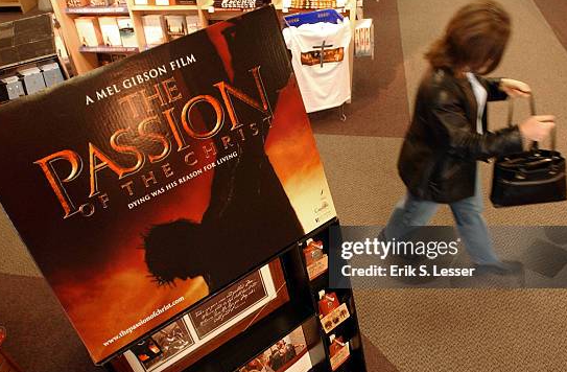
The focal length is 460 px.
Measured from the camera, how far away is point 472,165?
6.73 feet

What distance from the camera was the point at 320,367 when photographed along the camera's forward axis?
5.53 ft

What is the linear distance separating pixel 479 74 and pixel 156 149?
4.69 feet

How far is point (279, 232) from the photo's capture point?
117cm

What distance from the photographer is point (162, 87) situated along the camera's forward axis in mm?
934

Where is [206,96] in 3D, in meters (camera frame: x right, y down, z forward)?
(-0.17, -0.19, 0.99)

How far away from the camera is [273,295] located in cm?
140

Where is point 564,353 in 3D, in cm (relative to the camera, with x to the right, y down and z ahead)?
(139, 83, 231)

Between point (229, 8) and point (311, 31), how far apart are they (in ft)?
2.85

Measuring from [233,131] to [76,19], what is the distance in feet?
13.7

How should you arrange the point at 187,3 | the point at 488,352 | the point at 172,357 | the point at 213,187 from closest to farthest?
1. the point at 213,187
2. the point at 172,357
3. the point at 488,352
4. the point at 187,3

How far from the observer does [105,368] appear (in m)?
1.02

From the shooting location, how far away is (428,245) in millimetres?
2856

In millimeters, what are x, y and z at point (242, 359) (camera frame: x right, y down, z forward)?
(-119, 506, 1328)

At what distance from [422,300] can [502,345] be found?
1.44 feet

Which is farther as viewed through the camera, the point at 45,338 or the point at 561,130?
the point at 561,130

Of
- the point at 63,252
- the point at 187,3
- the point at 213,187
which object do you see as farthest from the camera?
the point at 187,3

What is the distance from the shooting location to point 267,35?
1.05 metres

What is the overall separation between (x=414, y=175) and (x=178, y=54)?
4.90ft

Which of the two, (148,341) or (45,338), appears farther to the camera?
(45,338)

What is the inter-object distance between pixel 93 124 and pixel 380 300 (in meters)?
2.10

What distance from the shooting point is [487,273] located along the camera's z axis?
2667 millimetres

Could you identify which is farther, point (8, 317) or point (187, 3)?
point (187, 3)
